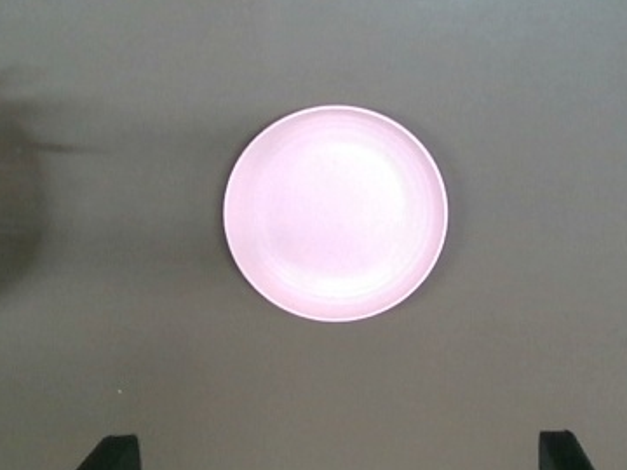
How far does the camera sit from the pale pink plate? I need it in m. Approximately 0.613 m
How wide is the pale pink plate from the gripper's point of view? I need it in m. Approximately 0.199 m
